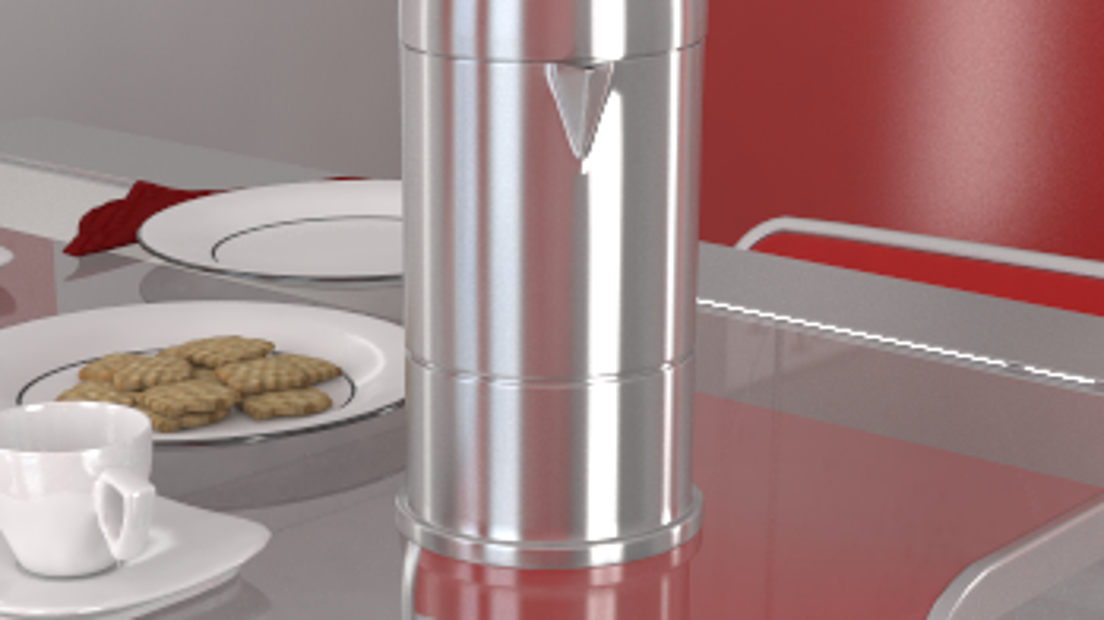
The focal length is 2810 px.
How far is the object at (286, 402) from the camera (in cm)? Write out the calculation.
Endpoints: (241, 409), (332, 397)
True size ≈ 3.8 cm
Apparent size = √((332 - 241)² + (409 - 397)²) = 92 px
Distance from the camera = focal length × true size / apparent size = 2810 × 3.8 / 92 = 116.1 cm
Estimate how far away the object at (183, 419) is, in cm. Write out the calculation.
Endpoints: (147, 415), (229, 415)
True size ≈ 3.4 cm
Apparent size = 229 - 147 = 82 px
Distance from the camera = focal length × true size / apparent size = 2810 × 3.4 / 82 = 116.5 cm
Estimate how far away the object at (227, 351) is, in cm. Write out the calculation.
Endpoints: (179, 354), (271, 342)
True size ≈ 4.0 cm
Apparent size = √((271 - 179)² + (354 - 342)²) = 93 px
Distance from the camera = focal length × true size / apparent size = 2810 × 4.0 / 93 = 120.9 cm
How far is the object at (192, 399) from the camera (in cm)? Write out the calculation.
Endpoints: (135, 406), (234, 394)
True size ≈ 4.1 cm
Apparent size = √((234 - 135)² + (406 - 394)²) = 100 px
Distance from the camera = focal length × true size / apparent size = 2810 × 4.1 / 100 = 115.2 cm
